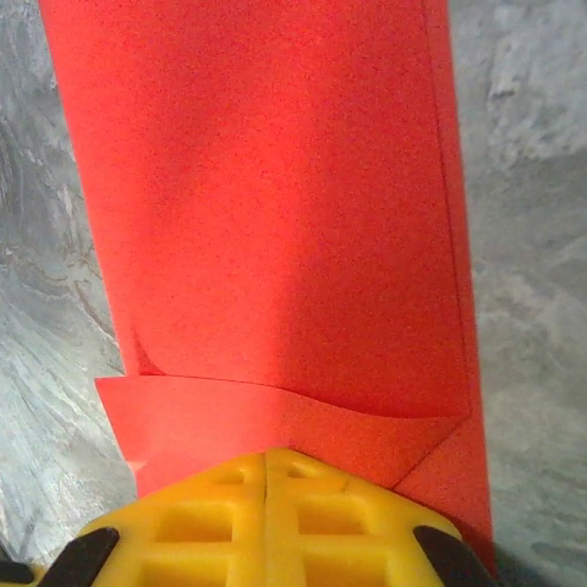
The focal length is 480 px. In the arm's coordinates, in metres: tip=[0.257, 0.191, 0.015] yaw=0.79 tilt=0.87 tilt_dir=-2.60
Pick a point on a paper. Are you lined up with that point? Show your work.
Paper: pixel (270, 220)
Going straight down, the gripper lands at: (277, 468)
Gap right in the picture ~ 0.002 m
Gap up in the picture ~ 0.049 m
Picture right, in the arm's axes = (cos(yaw), sin(yaw)) = (cos(0.79), sin(0.79)) = (0.704, 0.710)
Picture up, in the arm's axes = (-sin(yaw), cos(yaw)) = (-0.710, 0.704)
Move = gap right * picture right + gap up * picture up = 0.002 * (0.704, 0.710) + 0.049 * (-0.710, 0.704) = (-0.033, 0.036) m
Target = tip + move = (0.257, 0.191) + (-0.033, 0.036) = (0.224, 0.227) m
Distance to move = sqrt((-0.033)**2 + 0.036**2) = 0.049 m
Lined up (within 0.02 m)? 0.049 >= 0.02, so no
